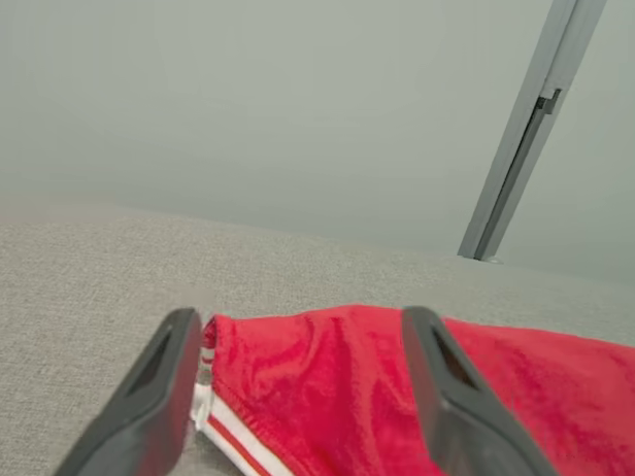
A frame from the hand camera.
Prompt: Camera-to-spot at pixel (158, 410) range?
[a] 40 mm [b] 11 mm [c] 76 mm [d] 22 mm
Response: [c]

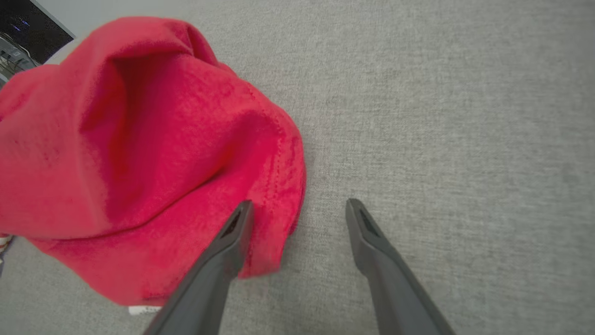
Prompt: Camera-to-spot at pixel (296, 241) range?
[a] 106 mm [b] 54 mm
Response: [a]

